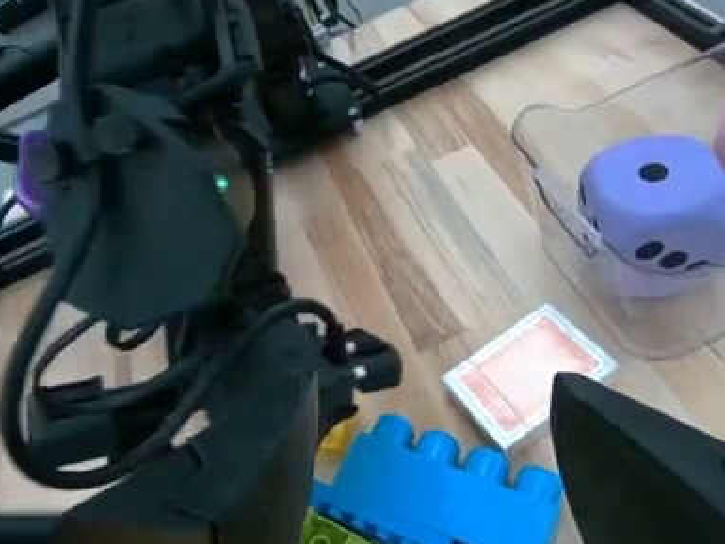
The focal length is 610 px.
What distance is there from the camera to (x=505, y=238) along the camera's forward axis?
48.8 cm

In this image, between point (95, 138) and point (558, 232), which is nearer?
point (95, 138)

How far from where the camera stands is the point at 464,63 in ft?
2.092

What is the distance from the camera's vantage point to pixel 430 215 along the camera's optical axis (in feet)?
1.734

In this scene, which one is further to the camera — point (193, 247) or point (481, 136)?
point (481, 136)

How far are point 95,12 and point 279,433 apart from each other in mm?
217

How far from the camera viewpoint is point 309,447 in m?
0.097

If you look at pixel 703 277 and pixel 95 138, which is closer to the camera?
pixel 95 138

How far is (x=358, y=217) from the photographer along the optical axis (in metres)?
0.553

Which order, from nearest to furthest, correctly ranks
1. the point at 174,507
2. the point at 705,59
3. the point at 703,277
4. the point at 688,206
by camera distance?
the point at 174,507 → the point at 688,206 → the point at 703,277 → the point at 705,59

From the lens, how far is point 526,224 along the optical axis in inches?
19.29

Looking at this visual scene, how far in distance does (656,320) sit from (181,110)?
32.5 centimetres

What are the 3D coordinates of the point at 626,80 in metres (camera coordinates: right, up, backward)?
(0.245, 0.178, -0.565)

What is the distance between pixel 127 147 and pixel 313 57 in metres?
0.468

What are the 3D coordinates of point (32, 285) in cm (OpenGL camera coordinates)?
(-33.5, -1.4, -63.0)

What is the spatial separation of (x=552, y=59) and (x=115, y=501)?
0.640m

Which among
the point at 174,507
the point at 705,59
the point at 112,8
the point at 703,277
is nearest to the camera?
the point at 174,507

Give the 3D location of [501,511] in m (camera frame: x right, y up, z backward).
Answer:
(0.077, -0.132, -0.330)

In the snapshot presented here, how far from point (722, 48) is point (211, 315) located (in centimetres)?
42.7

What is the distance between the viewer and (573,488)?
93mm

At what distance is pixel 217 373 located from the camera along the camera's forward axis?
0.859 feet

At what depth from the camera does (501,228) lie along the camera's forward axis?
0.496 metres

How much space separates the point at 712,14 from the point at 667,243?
33.3 centimetres
